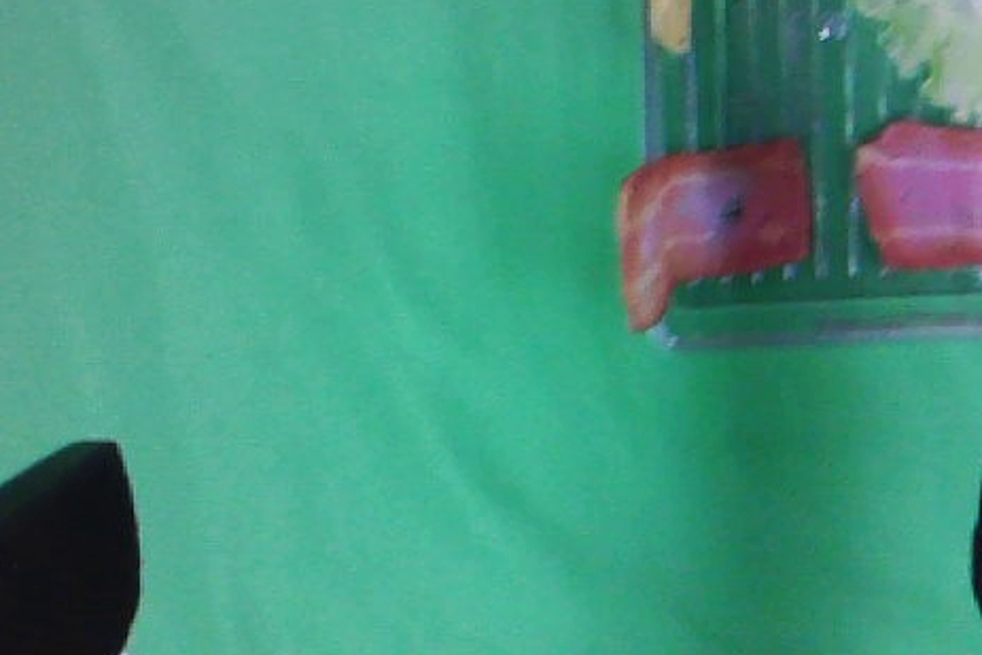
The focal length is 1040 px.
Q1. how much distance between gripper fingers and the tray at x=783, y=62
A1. 26.8 cm, roughly.

